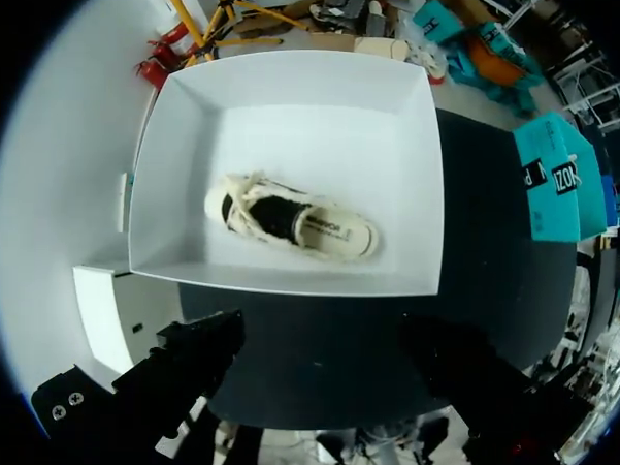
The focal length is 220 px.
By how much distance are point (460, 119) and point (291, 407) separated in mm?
700

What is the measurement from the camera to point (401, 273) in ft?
0.989

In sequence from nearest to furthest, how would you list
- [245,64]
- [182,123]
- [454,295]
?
[245,64] < [182,123] < [454,295]

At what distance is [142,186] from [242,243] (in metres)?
0.186

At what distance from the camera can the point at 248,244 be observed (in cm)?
34.6

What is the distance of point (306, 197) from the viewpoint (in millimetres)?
280

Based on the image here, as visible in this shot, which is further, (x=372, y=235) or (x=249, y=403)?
(x=249, y=403)

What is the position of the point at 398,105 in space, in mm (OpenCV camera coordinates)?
(148, -218, 306)

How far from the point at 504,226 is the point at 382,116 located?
34.8 centimetres

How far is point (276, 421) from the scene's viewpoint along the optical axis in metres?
0.340

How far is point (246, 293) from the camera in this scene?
1.136ft

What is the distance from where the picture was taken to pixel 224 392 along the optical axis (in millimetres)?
346

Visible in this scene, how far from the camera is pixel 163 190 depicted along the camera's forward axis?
0.279 meters

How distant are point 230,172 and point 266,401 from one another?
449 mm

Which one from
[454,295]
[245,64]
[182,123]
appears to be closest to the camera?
[245,64]

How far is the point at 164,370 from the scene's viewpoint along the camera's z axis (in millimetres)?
48

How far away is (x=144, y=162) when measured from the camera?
0.227 meters

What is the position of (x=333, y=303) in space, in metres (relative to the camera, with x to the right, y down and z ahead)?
(0.038, 0.115, 0.340)

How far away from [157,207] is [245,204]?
5.74 inches

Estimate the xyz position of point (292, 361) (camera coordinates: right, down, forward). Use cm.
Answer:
(-3.4, 22.9, 34.1)

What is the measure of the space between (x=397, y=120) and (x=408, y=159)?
98 millimetres

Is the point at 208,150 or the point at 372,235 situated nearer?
the point at 372,235
